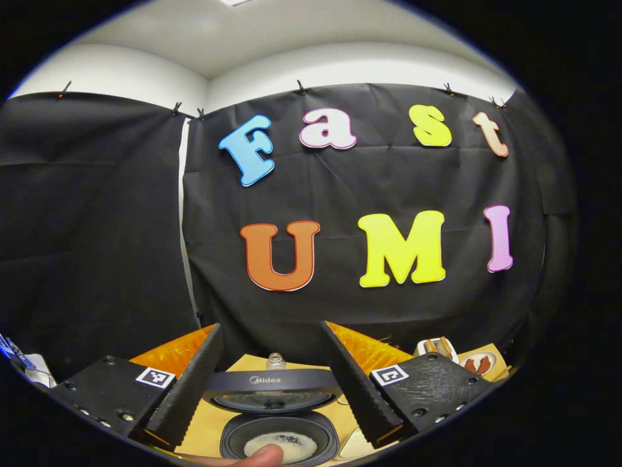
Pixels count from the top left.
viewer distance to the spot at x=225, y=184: 80.5 cm
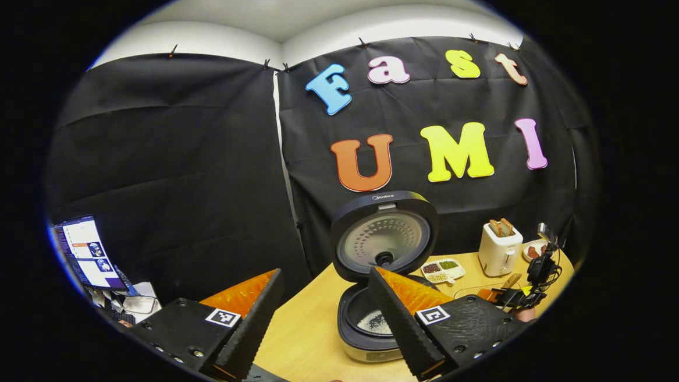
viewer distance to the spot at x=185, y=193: 56.5 cm
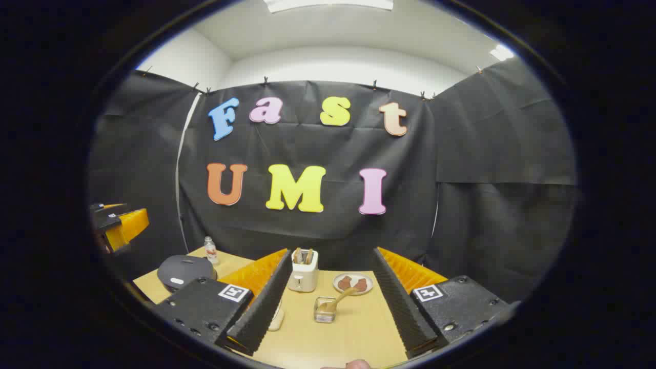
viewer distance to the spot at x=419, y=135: 99.8 cm
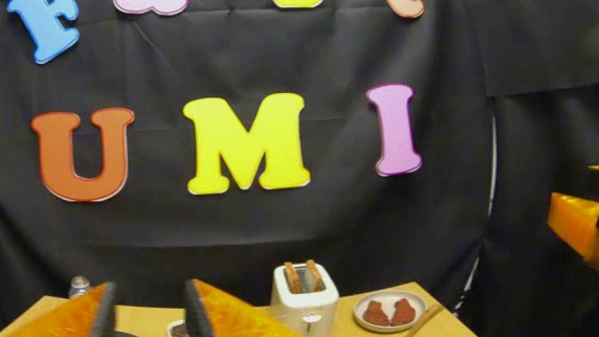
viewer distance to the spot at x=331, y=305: 57.9 cm
